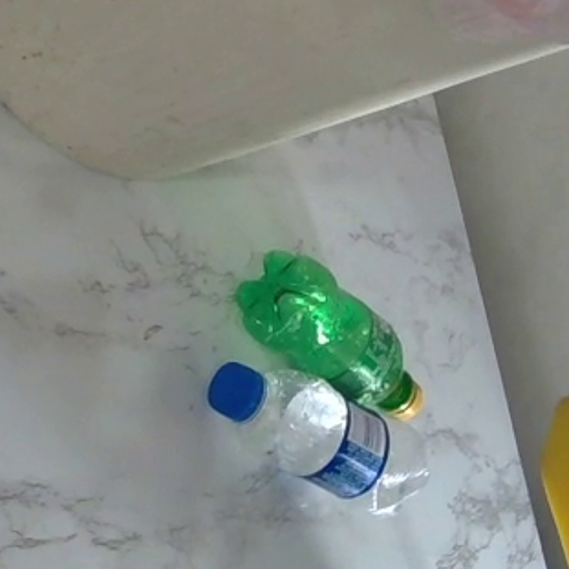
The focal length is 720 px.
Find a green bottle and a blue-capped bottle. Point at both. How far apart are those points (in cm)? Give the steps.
Green bottle: at (295, 308), depth ≈ 42.1 cm
Blue-capped bottle: at (322, 438), depth ≈ 41.2 cm
Difference across the image ≈ 7.5 cm
Depth difference = 42.1 − 41.2 = 0.9 cm
Straight-line distance = √(difference across the image² + depth difference²) = √(7.5² + 0.9²) = 7.6 cm
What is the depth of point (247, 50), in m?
0.27
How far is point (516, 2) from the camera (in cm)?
21.5
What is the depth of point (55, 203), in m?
0.38
